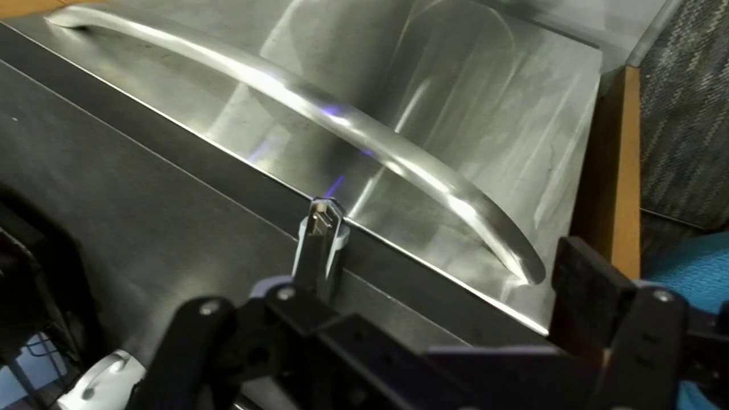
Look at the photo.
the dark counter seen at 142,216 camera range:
40.1cm
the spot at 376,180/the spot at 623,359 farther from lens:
the spot at 376,180
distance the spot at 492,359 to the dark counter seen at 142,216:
39.3cm
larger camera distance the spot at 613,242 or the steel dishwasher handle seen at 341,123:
the spot at 613,242
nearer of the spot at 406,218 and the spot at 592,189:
the spot at 406,218
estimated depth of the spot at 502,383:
8.5cm
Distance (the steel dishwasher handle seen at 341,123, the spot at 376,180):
6.4cm
